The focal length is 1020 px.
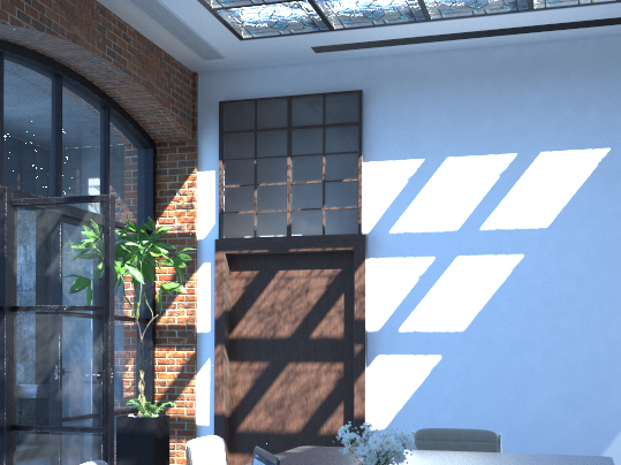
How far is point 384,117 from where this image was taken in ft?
30.3

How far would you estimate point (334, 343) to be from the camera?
30.0ft

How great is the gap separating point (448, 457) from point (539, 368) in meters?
3.19

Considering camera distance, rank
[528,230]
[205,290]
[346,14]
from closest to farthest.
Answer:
[346,14] < [528,230] < [205,290]

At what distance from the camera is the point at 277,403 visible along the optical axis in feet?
30.2

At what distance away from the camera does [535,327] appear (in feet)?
28.6

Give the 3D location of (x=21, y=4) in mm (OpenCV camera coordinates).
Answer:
(-1855, -1461, 6614)

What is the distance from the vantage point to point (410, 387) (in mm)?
8887

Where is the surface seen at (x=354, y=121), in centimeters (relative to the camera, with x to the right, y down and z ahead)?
(38, -97, 924)

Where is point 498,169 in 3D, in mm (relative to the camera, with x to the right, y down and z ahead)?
(1578, -516, 8933)

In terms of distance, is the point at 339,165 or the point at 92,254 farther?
the point at 339,165

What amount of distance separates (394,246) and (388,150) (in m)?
0.85

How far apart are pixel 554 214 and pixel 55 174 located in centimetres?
410

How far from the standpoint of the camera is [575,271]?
8677mm

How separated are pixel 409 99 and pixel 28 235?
12.2 feet

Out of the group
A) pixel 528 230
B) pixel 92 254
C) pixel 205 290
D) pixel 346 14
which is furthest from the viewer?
pixel 205 290

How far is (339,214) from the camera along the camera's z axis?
9.18m

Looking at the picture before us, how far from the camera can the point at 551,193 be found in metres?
8.80

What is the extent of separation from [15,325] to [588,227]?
4.70 m

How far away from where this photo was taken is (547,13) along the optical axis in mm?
8239

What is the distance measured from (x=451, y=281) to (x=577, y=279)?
1.03 meters

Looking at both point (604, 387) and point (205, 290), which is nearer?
point (604, 387)

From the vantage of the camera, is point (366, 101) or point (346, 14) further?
point (366, 101)
